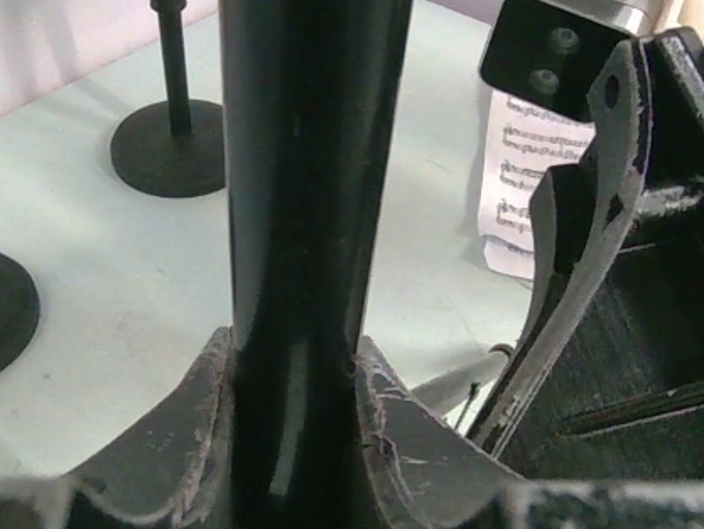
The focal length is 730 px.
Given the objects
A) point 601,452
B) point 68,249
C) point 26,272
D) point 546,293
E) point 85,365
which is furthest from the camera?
point 68,249

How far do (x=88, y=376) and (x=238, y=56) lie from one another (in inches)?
15.47

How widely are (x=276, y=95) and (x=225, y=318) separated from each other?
40.3cm

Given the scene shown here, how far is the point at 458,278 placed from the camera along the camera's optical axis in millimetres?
505

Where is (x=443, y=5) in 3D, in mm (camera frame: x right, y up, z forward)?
(103, 297, 838)

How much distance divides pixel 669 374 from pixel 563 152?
1.632 feet

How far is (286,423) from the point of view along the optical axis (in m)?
0.104

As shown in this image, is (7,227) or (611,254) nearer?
(611,254)

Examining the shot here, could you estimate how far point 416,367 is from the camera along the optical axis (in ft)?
1.475

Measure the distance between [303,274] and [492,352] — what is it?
39.0 cm

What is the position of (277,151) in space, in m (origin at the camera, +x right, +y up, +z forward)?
(-0.008, 0.012, 0.075)

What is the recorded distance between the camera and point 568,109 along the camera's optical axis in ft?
0.751

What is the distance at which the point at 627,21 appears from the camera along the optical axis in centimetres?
19.9

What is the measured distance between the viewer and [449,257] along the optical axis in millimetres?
518

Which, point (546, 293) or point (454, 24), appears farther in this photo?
point (454, 24)

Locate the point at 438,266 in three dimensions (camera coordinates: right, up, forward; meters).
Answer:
(0.059, -0.001, 0.512)

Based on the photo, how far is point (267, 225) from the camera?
82 mm

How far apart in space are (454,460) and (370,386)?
2.8cm

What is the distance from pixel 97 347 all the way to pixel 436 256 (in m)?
0.238

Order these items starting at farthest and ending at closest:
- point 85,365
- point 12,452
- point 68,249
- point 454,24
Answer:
point 454,24 > point 68,249 > point 85,365 > point 12,452

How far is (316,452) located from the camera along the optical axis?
10.7 cm

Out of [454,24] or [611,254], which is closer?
[611,254]

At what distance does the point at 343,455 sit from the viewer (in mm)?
110
